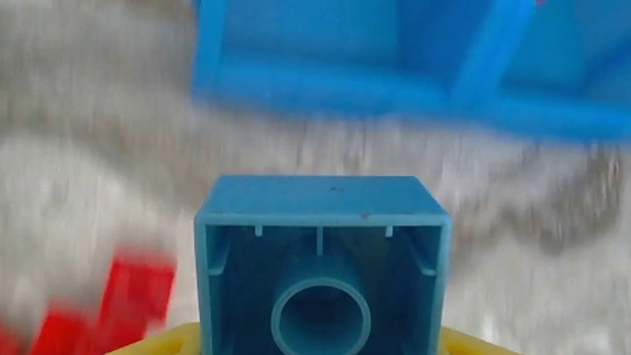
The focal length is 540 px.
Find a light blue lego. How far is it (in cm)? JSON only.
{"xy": [321, 270], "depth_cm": 6.9}
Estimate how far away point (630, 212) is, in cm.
38.4
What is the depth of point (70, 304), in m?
0.28
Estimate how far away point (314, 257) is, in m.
0.07
